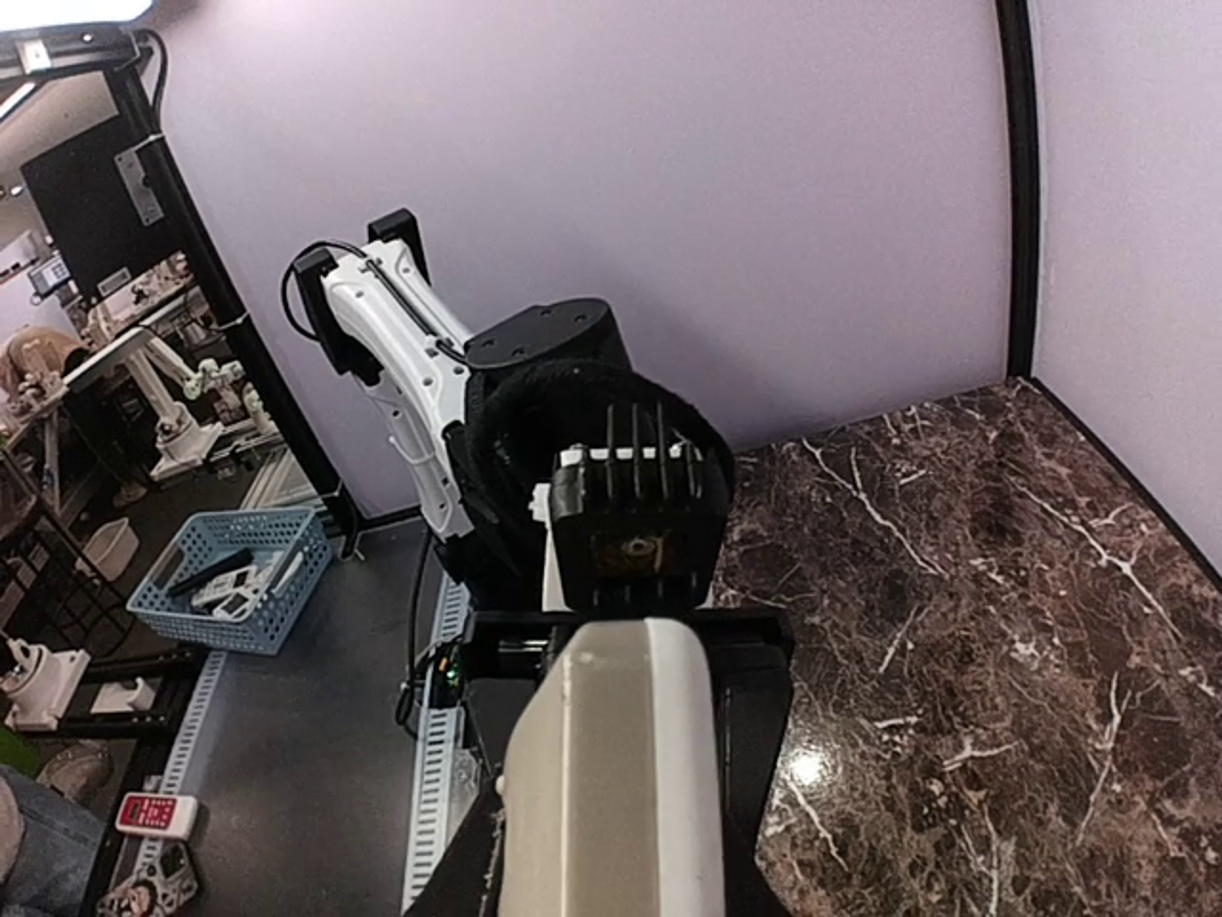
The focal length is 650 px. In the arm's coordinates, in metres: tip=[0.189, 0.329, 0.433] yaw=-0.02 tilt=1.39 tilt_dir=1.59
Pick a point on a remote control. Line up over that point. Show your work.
Remote control: pixel (611, 784)
Spot straight below the gripper: below the image
Gap right in the image ≈ 0.010 m
Gap up in the image ≈ -0.017 m, ignoring height (the point only appears above the landing spot because of the viewpoint)
Image right, in the arm's axes = (cos(yaw), sin(yaw)) = (cos(-0.02), sin(-0.02)) = (1.000, -0.020)
Image up, in the arm's axes = (-sin(yaw), cos(yaw)) = (0.020, 1.000)
Move = gap right × image right + gap up × image up = 0.010 × (1.000, -0.020) + (-0.017) × (0.020, 1.000) = (0.010, -0.017) m
Goal = tip + move = (0.189, 0.329) + (0.010, -0.017) = (0.199, 0.312) m
Distance to move = √(0.010² + (-0.017)²) = 0.01972 m
Lined up already (within 0.02 m)? 0.01972 < 0.02, so yes
